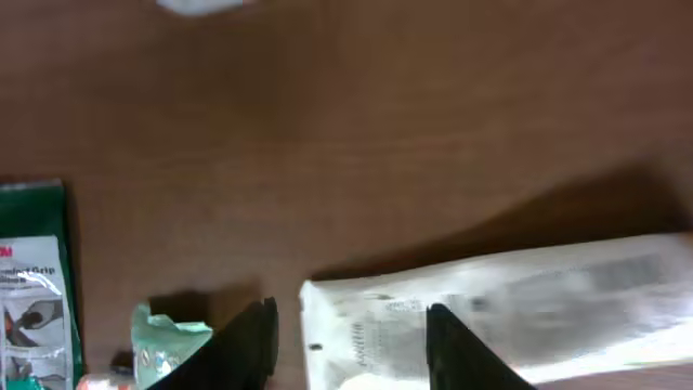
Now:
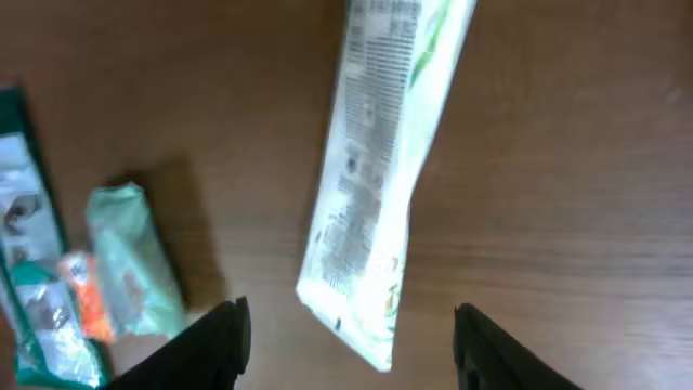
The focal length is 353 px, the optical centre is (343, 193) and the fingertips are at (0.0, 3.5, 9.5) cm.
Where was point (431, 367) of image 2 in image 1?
out of view
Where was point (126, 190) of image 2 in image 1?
[195, 326]
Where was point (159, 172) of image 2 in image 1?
[221, 295]
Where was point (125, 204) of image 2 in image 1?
[191, 336]
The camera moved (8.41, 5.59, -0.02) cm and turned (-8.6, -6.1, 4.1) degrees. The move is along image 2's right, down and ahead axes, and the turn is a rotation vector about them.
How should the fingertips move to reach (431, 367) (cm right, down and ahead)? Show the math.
Match in image 1: out of view, so can't triangulate
Estimated depth ≈ 21.3 cm
Right of the camera = (x - centre x) · depth / focal length = (431 - 343) · 21.3 / 353 = 5.3 cm
Down from the camera = (y - centre y) · depth / focal length = (367 - 193) · 21.3 / 353 = 10.5 cm
From the fingertips = (right, down, depth) - fingertips = (5.3, 10.5, 21.3) - (0.0, 3.5, 9.5) = (5.3, 7.0, 11.8) cm
Between the fingers? no
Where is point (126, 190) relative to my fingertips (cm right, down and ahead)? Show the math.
Match in image 1: (195, 326)
Lens distortion: small
Corrected for the turn = (195, 326) rotated by (8.6, 6.1, -4.1) degrees = (250, 273)
Disparity in x = 250 - 126 = 124 px
Pixels from centre = 250 - 343 = -93 px
Depth = (focal length · move right - pixels from centre · move ahead) / disparity = (353 · 8.41 - (-93) · (-0.02)) / 124 = (2968.73 - 1.86) / 124 = 2966.87 / 124 = 23.9 cm
Right of the camera = (x - centre x) · depth / focal length = (126 - 343) · 23.9 / 353 = -14.7 cm
Down from the camera = (y - centre y) · depth / focal length = (190 - 193) · 23.9 / 353 = -0.2 cm
From the fingertips = (right, down, depth) - fingertips = (-14.7, -0.2, 23.9) - (0.0, 3.5, 9.5) = (-14.7, -3.7, 14.4) cm
Between the fingers? no
